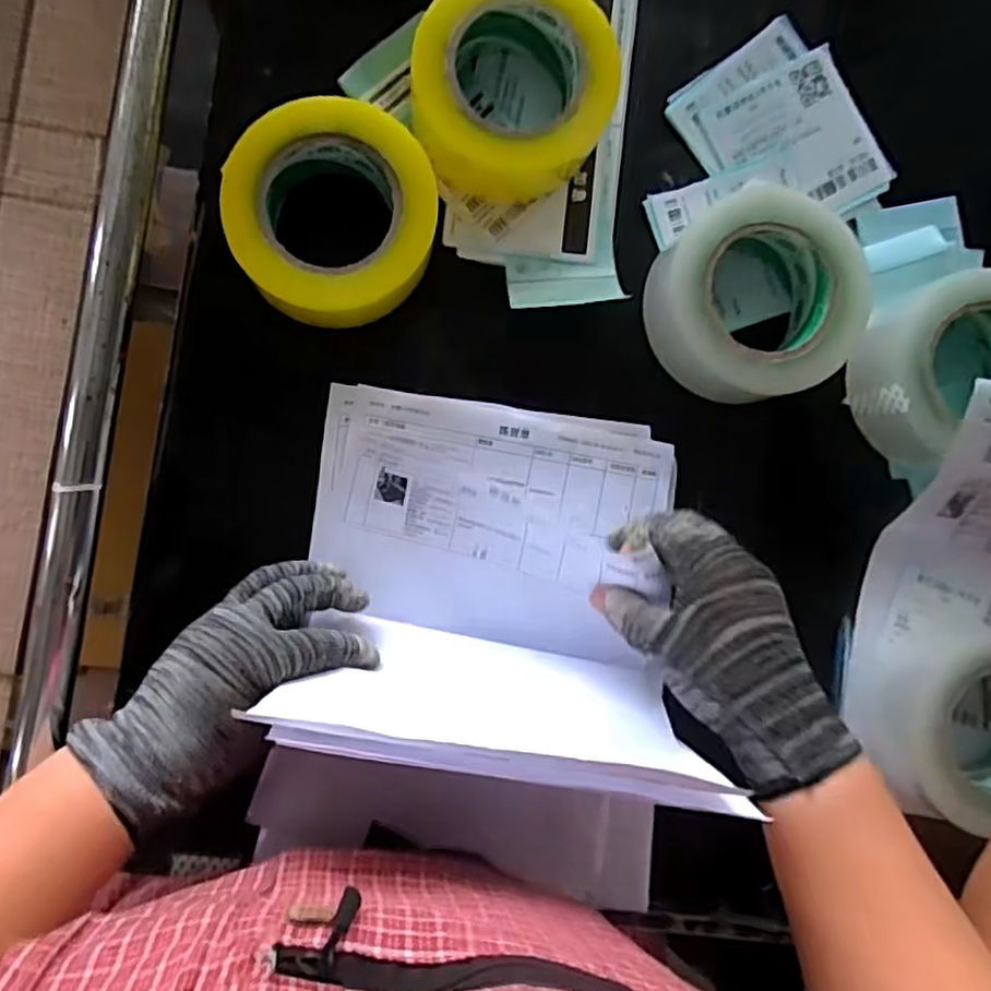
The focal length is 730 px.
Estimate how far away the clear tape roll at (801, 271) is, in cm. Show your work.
Opposite edges: (641, 297), (872, 295)
Physical span ~ 14.5 cm
Apparent span = sqrt((872 - 641)**2 + (297 - 295)**2) = 231 px
Distance = focal length * physical span / apparent span = 730 * 14.5 / 231 = 45.8 cm
